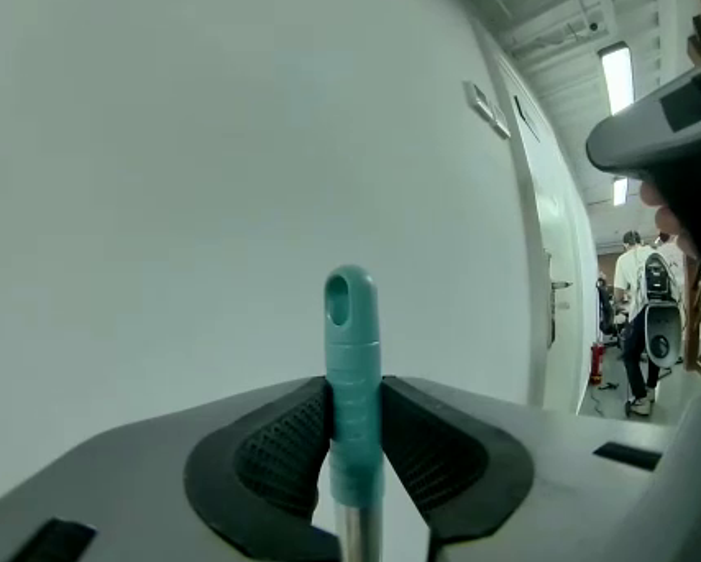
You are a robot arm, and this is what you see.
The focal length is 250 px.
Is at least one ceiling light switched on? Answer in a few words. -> Yes, it is on.
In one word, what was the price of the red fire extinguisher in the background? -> Unknown
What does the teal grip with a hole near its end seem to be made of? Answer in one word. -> Plastic
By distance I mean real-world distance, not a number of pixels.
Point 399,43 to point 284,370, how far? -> 534 millimetres
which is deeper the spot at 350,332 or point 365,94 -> point 365,94
